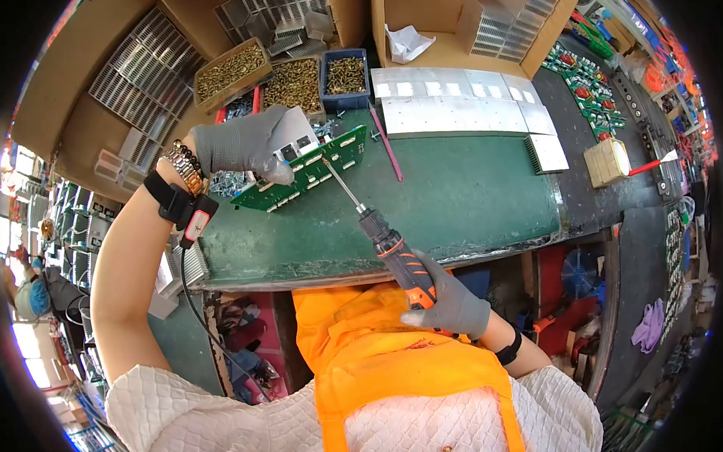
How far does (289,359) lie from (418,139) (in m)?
0.851

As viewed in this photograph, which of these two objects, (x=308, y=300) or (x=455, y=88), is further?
(x=308, y=300)

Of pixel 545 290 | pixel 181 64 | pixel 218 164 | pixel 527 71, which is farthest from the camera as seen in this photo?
pixel 545 290

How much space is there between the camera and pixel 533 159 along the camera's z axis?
0.402 metres

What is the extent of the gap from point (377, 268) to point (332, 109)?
316mm

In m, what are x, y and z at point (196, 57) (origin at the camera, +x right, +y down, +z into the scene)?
(-0.458, -0.460, 0.407)

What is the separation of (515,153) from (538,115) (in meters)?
0.134

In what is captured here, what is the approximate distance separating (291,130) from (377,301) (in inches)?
15.80

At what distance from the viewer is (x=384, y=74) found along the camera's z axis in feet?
1.384

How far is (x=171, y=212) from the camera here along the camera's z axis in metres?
0.185

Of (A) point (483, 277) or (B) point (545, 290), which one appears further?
(B) point (545, 290)

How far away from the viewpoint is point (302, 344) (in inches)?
19.40

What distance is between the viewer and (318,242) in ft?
1.330

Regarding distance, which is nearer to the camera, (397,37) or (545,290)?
(397,37)

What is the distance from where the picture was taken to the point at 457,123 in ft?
1.312

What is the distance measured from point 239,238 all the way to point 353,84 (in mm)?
383

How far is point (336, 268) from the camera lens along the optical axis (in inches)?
15.65

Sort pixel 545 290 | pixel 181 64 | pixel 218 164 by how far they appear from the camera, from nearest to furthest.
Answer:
1. pixel 218 164
2. pixel 181 64
3. pixel 545 290

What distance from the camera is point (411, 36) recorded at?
43.9 centimetres

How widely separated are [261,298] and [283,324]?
0.416ft

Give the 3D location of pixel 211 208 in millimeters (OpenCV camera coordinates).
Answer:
(-184, -20, 250)

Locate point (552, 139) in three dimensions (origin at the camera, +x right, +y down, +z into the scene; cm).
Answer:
(44.2, -19.7, 38.8)

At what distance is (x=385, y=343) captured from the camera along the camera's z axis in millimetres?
329
